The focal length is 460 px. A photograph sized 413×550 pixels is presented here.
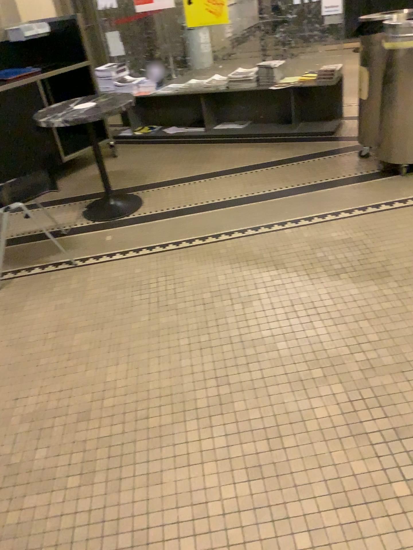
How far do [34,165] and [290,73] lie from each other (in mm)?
2366

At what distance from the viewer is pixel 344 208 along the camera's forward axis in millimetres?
2779

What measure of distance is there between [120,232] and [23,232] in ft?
1.99

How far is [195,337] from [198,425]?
47 cm

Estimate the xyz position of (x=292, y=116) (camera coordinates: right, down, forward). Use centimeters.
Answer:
(81, -143, 424)

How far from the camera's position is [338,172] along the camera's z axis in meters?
3.27

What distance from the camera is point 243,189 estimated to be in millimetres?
3258

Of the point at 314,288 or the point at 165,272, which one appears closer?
the point at 314,288

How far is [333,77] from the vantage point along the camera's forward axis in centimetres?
395

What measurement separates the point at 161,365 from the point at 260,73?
3220 millimetres

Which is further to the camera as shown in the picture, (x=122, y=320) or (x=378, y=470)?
(x=122, y=320)

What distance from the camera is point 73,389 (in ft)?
5.99

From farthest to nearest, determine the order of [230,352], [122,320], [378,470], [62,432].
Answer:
1. [122,320]
2. [230,352]
3. [62,432]
4. [378,470]

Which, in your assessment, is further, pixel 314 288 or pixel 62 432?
pixel 314 288

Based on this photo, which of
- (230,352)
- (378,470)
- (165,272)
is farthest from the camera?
(165,272)

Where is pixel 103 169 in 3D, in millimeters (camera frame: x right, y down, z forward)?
(-730, -710, 3256)

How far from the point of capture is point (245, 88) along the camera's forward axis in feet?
13.5

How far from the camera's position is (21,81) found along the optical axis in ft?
11.5

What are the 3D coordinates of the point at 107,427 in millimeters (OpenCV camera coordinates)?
(-352, 570, 1638)

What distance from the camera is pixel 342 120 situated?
4098 mm

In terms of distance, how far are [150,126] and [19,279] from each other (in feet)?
8.85

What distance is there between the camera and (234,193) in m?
3.22

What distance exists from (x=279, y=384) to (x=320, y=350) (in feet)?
0.79
